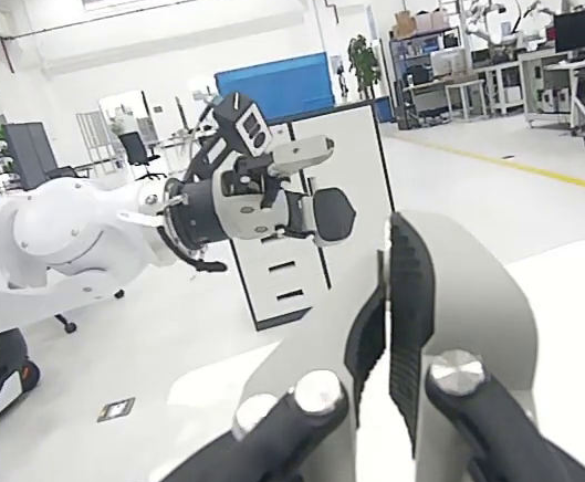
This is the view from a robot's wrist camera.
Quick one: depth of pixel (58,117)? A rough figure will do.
724 cm.
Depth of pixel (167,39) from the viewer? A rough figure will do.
712 cm.
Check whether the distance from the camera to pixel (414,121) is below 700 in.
Yes.
